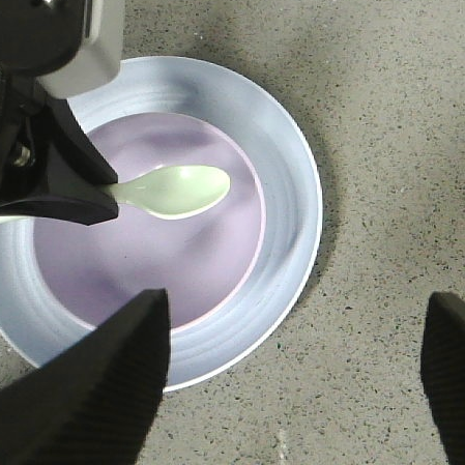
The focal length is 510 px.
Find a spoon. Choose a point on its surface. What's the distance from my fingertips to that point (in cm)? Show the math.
Where the fingertips would meet: pixel (301, 326), depth ≈ 12.0 cm
Spoon: pixel (172, 193), depth ≈ 27.7 cm
Ahead = object depth - fingertip depth = 27.7 - 12.0 = 15.7 cm
Right of the fingertips ≈ -6.9 cm
Down from the fingertips ≈ -3.3 cm
Straight-line distance = sqrt(ahead^2 + right^2 + down^2) = sqrt(15.7^2 + (-6.9)^2 + (-3.3)^2) = 17.5 cm
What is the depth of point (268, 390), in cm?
32.3
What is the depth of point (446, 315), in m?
0.104
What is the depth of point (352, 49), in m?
0.411
